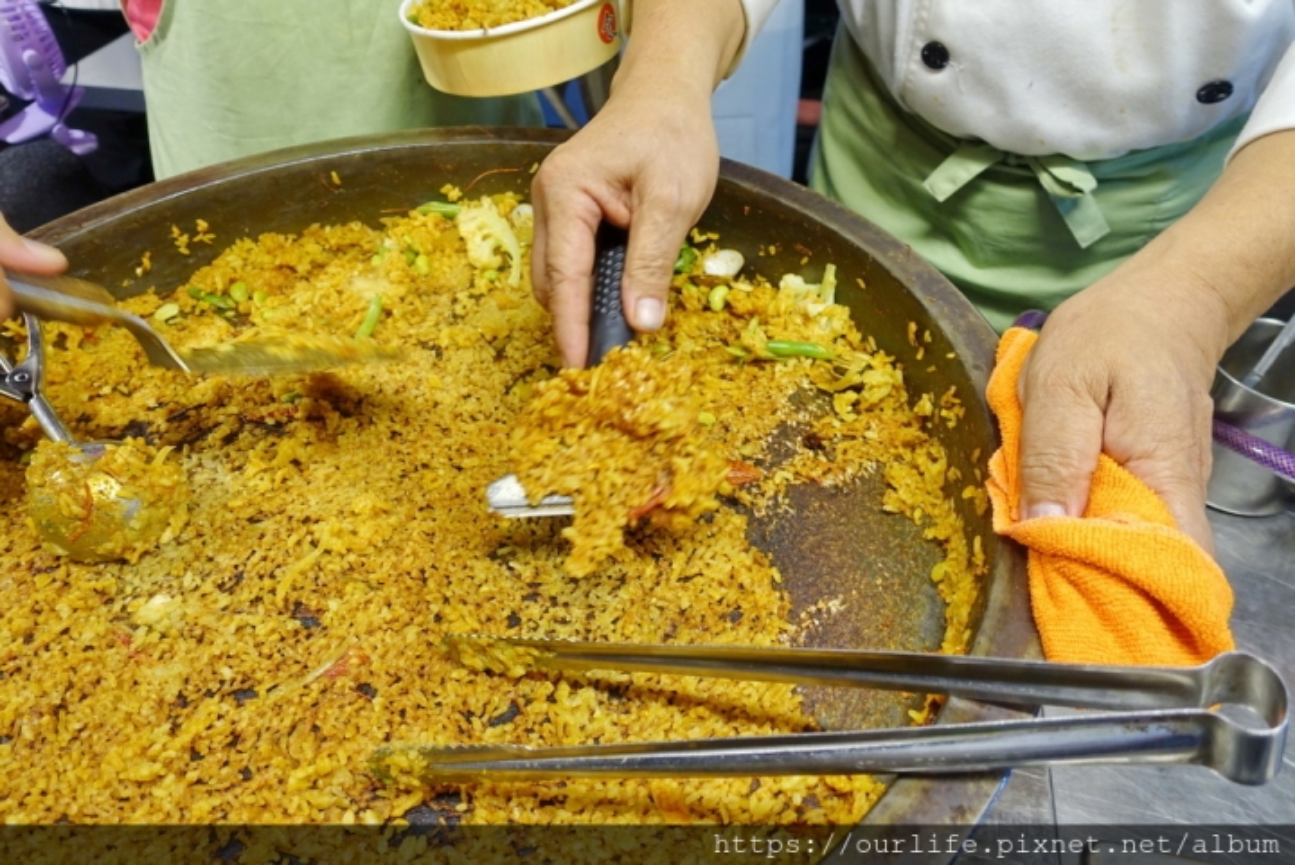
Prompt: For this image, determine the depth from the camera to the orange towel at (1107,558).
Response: 46.1 cm

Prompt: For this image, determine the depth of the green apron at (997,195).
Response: 71.4 cm

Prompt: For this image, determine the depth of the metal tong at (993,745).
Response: 38.3 cm

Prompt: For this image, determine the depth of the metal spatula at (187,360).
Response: 61.4 cm

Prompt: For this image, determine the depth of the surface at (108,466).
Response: 61.0 cm

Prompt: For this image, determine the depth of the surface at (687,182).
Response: 61.8 cm

